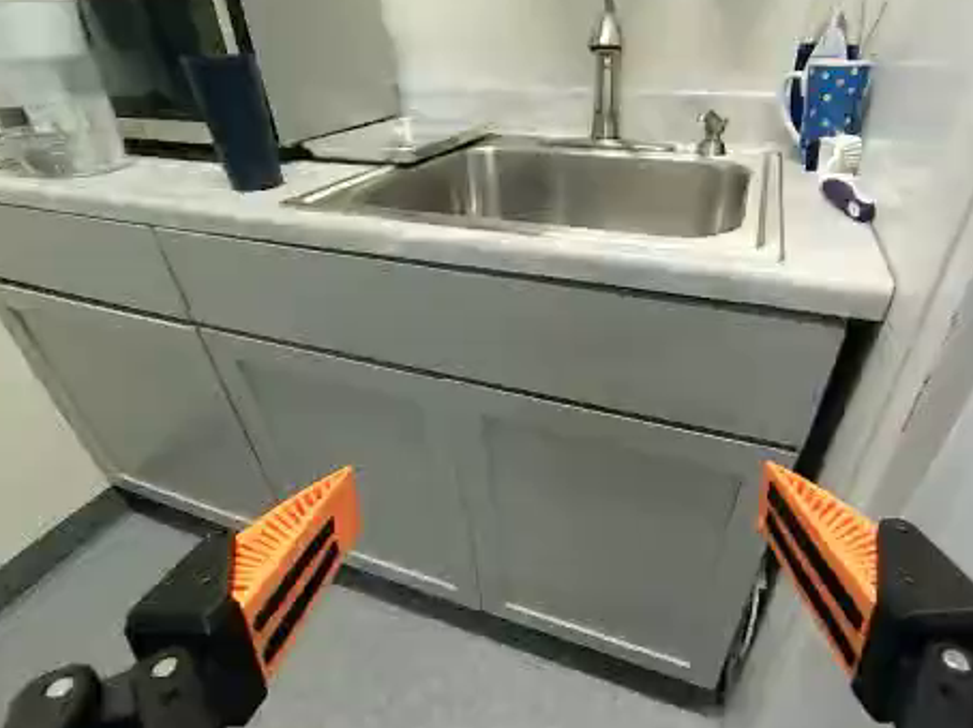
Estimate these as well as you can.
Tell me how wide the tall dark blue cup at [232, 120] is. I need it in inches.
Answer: 3.1 in
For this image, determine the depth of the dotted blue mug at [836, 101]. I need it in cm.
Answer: 74.3 cm
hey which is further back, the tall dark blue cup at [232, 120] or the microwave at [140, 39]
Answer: The microwave
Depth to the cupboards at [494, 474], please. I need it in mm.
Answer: 765 mm
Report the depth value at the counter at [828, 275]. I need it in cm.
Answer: 46.6 cm
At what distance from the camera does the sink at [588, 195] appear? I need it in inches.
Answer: 37.8 in
